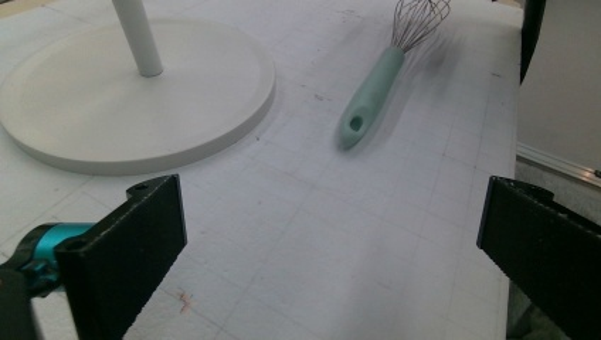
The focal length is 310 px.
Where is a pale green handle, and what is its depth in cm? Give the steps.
Position in the image: (366, 104)
Edges: (358, 90), (382, 104)
Size in pixels = sqrt((382 - 358)**2 + (104 - 90)**2) = 28 px
Actual size ~ 2.2 cm
Depth = focal length * actual size / size in pixels = 310 * 2.2 / 28 = 24.4 cm
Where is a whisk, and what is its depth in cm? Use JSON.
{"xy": [418, 26], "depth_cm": 38.9}
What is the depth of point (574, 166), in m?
1.05
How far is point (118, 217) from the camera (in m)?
0.07
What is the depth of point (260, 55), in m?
0.29
